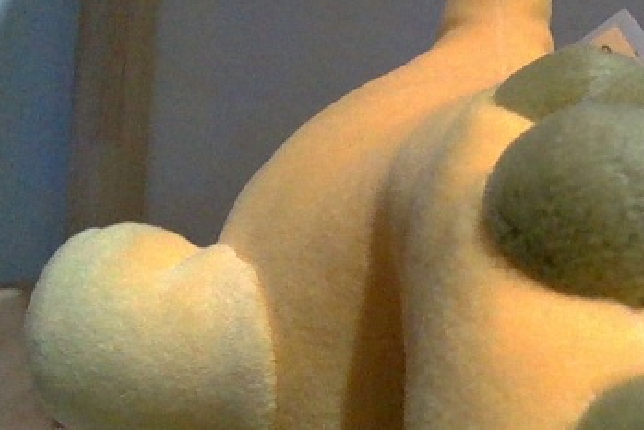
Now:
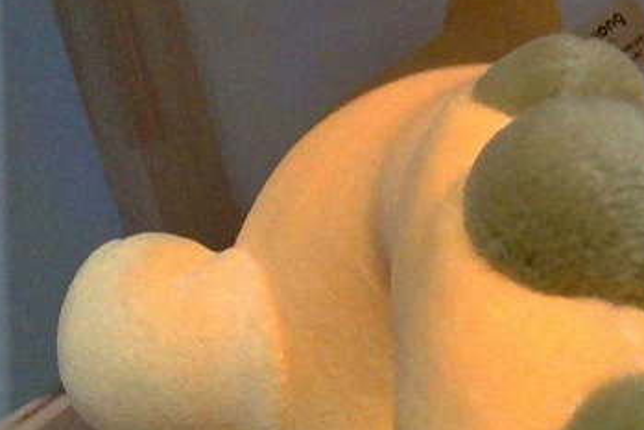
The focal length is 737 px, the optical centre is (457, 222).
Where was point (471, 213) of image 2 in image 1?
moved
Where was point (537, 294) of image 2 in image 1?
moved
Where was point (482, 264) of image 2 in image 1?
moved
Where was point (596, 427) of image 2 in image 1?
on the gripper
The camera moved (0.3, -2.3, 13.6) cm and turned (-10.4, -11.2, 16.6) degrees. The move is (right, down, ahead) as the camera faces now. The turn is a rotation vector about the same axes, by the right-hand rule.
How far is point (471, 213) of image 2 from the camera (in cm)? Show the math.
Match in image 1: it moved, so can't triangulate
Depth by eye ≈ 6.9 cm
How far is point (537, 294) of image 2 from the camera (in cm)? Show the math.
Match in image 1: it moved, so can't triangulate
Depth by eye ≈ 6.2 cm
